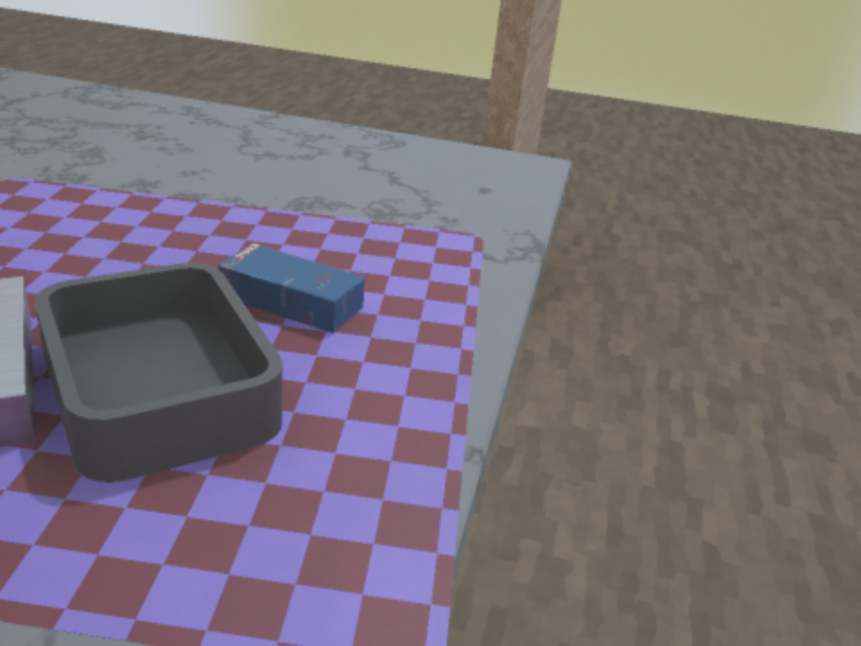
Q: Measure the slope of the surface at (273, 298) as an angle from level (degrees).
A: About 90 deg.
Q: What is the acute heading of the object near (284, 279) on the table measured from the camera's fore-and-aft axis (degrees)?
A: About 69 deg.
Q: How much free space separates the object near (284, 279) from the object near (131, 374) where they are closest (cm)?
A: About 2.2 cm.
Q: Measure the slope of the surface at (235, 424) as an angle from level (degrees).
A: About 90 deg.
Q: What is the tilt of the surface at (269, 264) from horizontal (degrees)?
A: About 0 deg.
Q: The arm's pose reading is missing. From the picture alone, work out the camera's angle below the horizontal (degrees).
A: About 31 deg.
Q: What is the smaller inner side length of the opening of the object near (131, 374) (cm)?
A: About 8.3 cm.
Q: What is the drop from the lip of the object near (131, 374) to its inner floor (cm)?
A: About 2.8 cm.
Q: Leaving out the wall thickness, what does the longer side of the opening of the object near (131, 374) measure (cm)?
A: About 11.4 cm.
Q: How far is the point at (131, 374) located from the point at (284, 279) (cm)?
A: About 10.6 cm.
